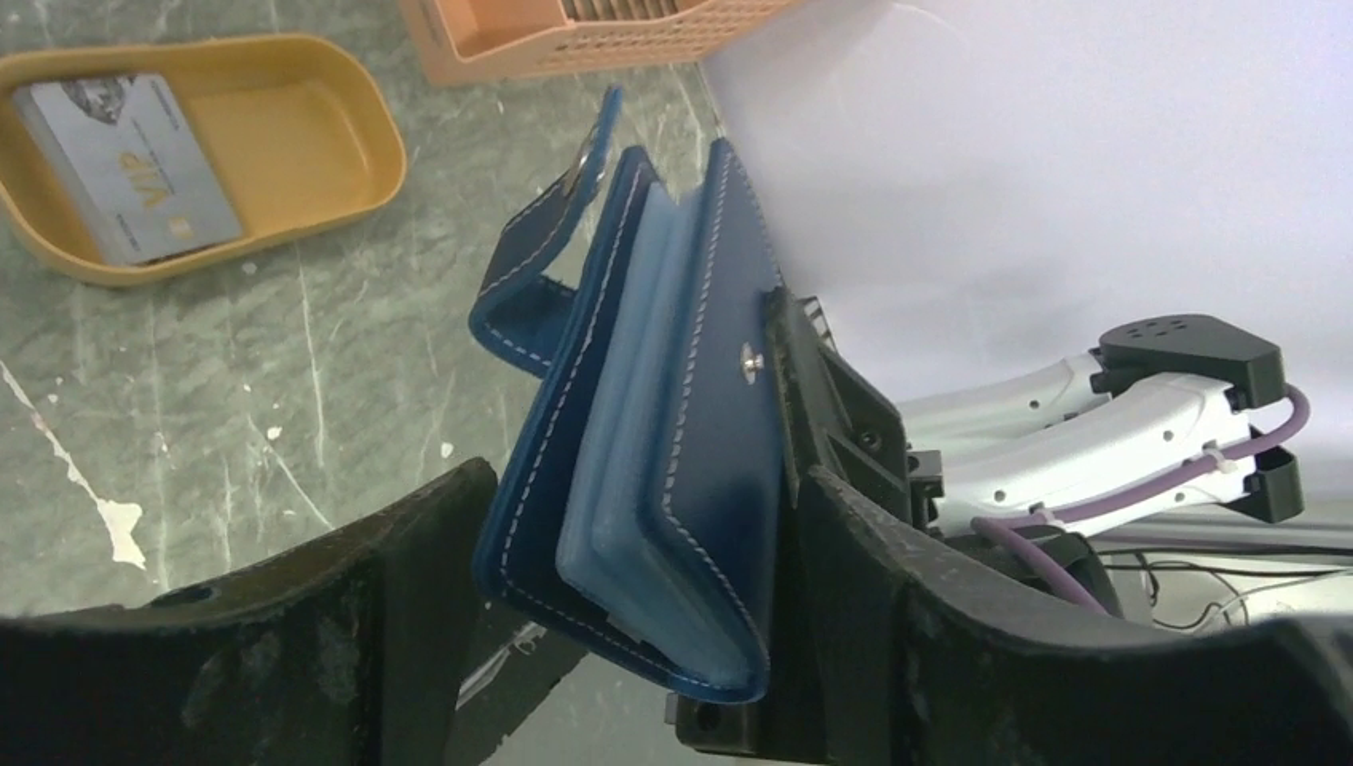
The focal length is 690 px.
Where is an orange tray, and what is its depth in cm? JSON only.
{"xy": [275, 91], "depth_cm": 40.5}
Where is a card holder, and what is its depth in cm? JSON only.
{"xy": [627, 541], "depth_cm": 10.3}
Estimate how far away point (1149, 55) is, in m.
0.522
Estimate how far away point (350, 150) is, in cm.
43.3
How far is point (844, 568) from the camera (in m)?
0.104
